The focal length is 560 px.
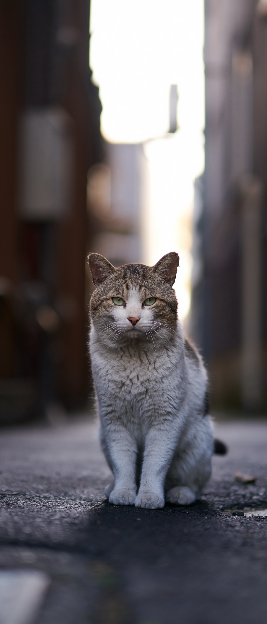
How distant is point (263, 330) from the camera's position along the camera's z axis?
34.2 feet

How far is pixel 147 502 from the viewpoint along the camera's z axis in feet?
7.07

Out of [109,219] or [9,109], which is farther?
[109,219]

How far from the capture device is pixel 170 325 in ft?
7.94

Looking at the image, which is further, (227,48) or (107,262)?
(227,48)

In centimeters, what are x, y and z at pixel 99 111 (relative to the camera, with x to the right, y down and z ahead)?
(-114, -669, 1867)

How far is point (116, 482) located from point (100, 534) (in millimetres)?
636

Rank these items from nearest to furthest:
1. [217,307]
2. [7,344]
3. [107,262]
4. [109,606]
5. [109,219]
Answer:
[109,606], [107,262], [7,344], [217,307], [109,219]

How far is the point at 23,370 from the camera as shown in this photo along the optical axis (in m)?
8.35

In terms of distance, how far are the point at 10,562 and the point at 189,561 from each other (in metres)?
0.47

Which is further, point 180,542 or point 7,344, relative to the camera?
point 7,344

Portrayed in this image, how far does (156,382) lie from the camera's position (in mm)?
2297

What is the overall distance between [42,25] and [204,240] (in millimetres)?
12209

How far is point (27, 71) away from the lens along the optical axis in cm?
850

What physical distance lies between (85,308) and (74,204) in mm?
2805

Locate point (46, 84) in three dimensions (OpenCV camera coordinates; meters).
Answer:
(-1.41, -3.69, 9.05)

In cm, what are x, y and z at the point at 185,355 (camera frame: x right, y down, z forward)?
(24, 20, 260)

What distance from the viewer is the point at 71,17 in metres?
11.8

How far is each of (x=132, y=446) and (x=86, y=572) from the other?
0.98 m

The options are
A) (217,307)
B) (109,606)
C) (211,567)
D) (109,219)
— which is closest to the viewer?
(109,606)

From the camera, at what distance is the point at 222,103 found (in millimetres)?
15977

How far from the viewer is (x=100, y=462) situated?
3.89 metres

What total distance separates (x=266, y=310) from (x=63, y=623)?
9.49 metres
